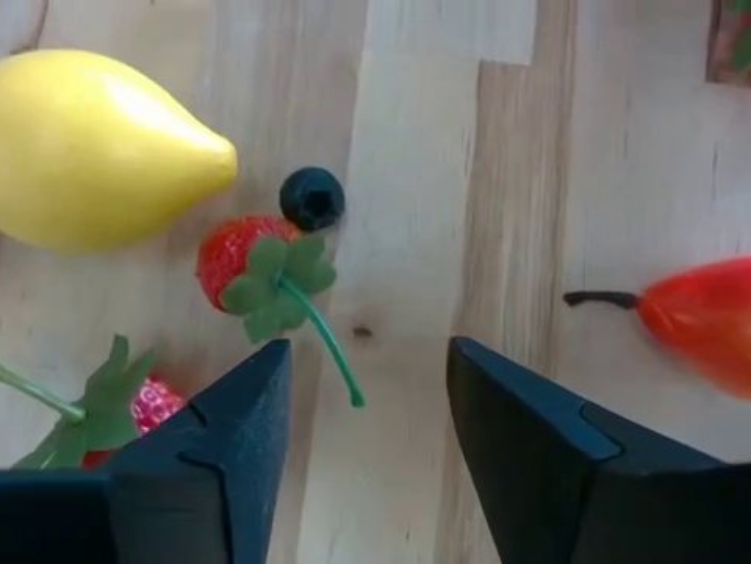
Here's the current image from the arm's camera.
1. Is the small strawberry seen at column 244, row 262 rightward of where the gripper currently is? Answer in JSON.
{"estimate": false}
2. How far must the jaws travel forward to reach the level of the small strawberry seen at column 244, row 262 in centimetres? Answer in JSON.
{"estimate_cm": 1.4}
